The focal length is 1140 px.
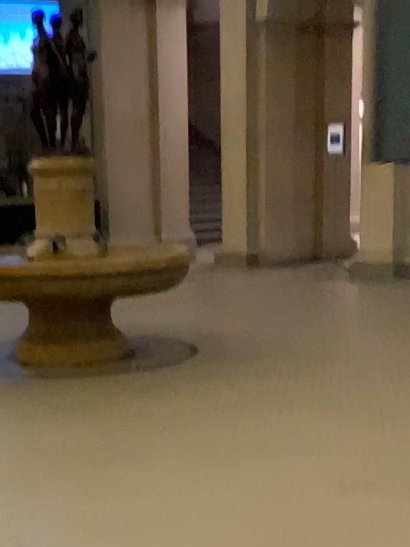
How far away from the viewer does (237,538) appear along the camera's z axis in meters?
4.29

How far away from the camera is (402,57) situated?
26.3 inches

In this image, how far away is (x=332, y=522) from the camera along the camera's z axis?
4.47 meters

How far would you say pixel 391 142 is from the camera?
2.19 feet
